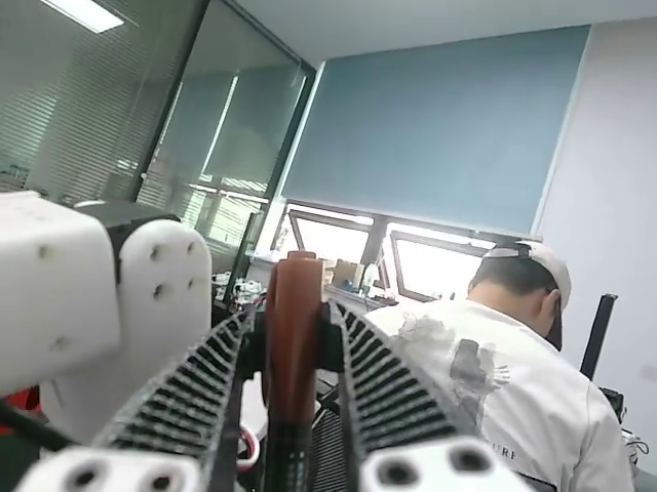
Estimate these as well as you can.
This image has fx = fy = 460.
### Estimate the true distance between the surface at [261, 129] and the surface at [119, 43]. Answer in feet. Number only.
3.6

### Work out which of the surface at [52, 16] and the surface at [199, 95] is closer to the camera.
surface at [52, 16]

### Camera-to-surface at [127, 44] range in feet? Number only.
9.3

